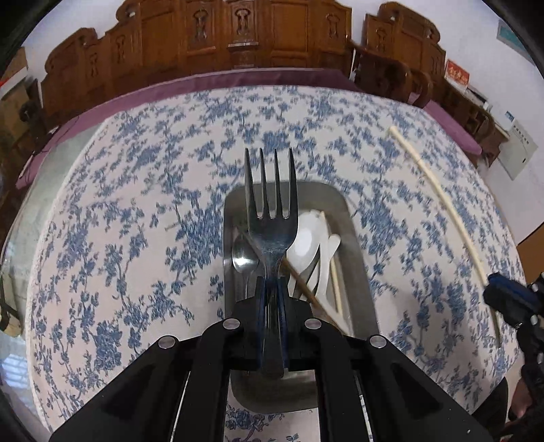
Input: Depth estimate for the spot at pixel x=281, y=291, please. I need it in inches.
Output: 4.2 in
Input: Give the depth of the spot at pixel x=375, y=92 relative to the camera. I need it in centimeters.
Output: 68.3 cm
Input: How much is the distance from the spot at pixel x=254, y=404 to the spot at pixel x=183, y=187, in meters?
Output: 0.274 m
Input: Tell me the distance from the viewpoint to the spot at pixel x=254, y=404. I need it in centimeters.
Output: 11.9 cm
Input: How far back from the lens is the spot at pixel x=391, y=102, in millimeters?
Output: 489 mm
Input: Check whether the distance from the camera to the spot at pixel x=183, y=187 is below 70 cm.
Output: yes
